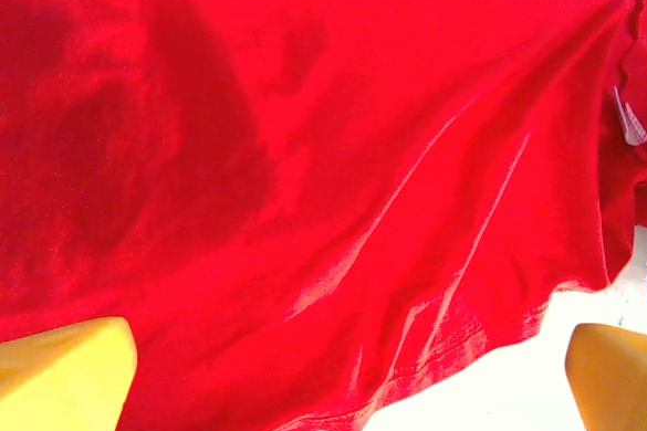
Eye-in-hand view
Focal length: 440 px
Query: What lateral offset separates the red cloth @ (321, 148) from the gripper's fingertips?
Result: Left: 1.3 cm.
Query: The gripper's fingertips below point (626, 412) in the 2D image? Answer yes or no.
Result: No.
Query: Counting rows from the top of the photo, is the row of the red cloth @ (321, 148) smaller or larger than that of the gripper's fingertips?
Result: Smaller.
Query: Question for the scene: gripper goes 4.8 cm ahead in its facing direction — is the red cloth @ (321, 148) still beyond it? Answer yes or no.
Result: Yes.
